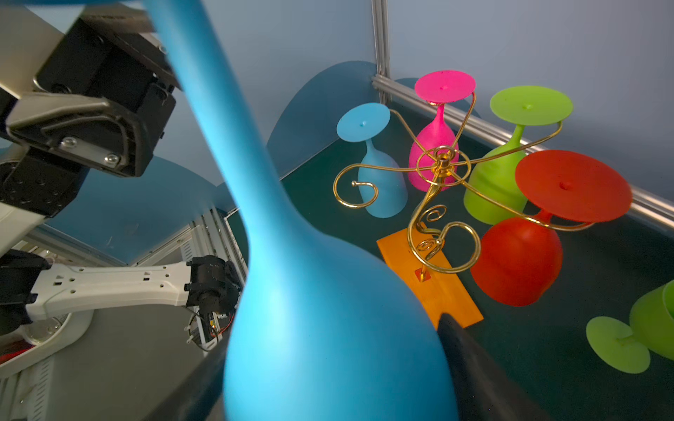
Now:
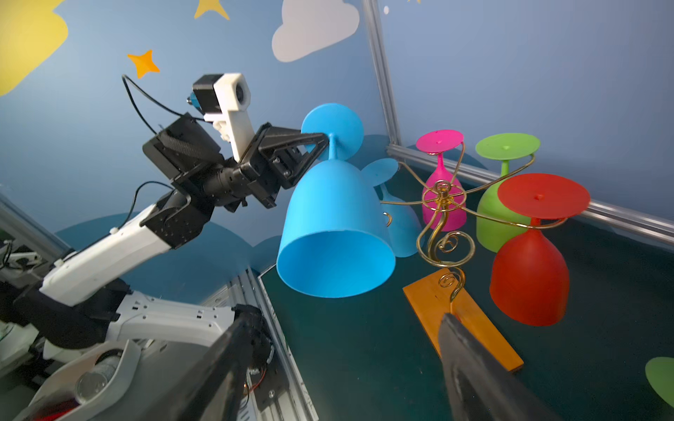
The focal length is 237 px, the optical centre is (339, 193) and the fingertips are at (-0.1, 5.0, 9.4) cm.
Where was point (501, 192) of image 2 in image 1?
[517, 171]
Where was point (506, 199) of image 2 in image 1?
[522, 182]
